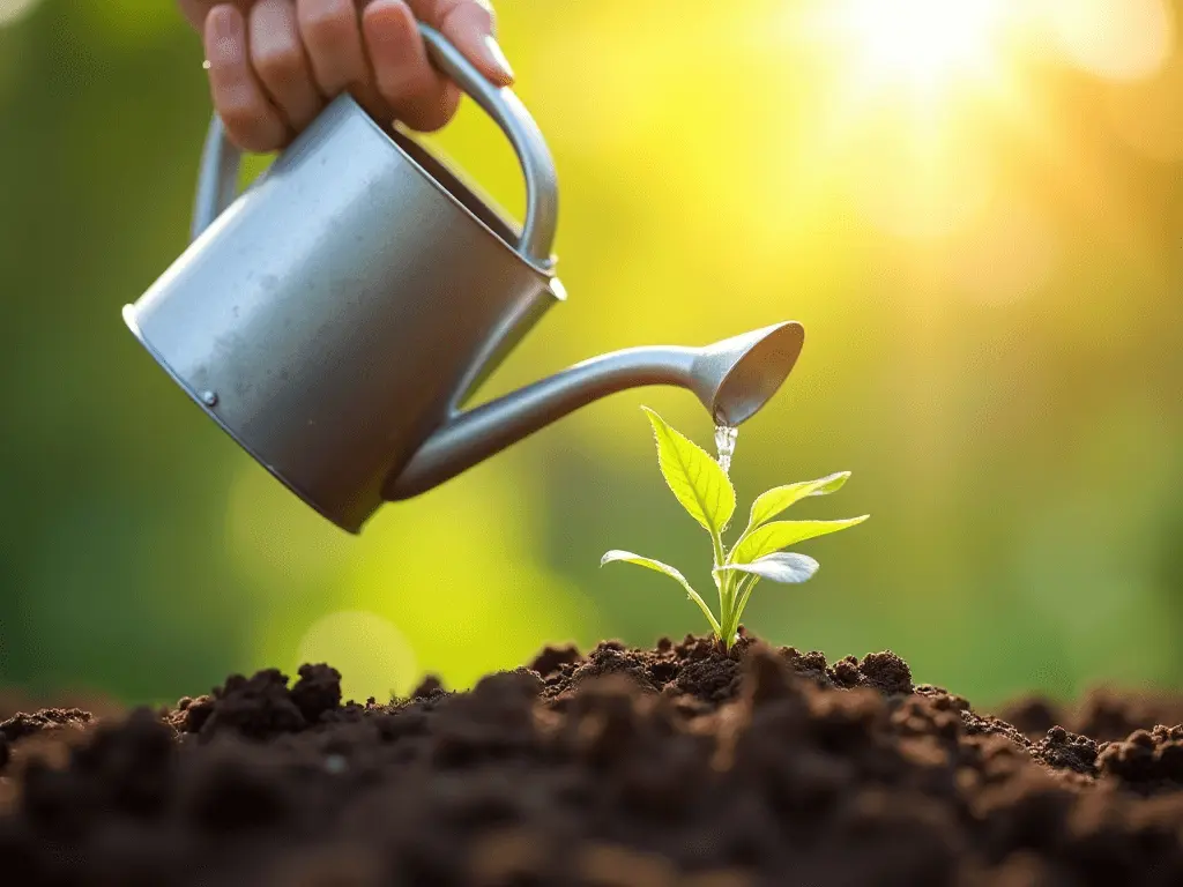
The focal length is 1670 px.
the watering can spout near (597, 379) tip-to-tip length:
0.135 meters
the watering can handle near (483, 95) aperture needed:
0.106 meters
the seedling near (749, 544) grip opening:
0.069 meters
the plant stem near (722, 588) span:
0.035 meters
the green leaf near (785, 537) depth estimate:
0.499 meters
depth at the plant stem near (722, 588):
0.501 meters
longest extent of the green leaf near (785, 537):
0.044 meters
